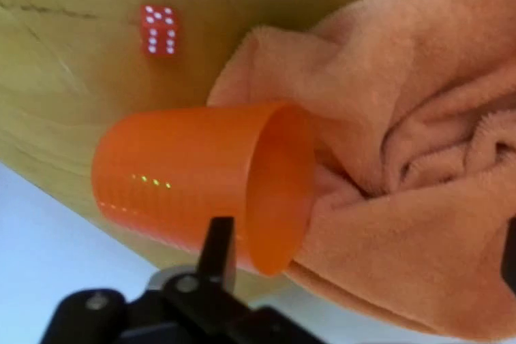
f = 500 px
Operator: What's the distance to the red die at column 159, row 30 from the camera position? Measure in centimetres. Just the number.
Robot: 20.0
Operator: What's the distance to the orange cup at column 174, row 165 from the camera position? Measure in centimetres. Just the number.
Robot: 19.8
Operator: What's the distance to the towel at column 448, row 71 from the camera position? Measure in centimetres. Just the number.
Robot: 23.4
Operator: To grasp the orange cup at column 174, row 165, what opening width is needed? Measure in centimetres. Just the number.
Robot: 6.2
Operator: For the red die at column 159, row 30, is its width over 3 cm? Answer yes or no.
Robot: no
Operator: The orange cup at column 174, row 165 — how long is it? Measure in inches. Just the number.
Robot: 4.1
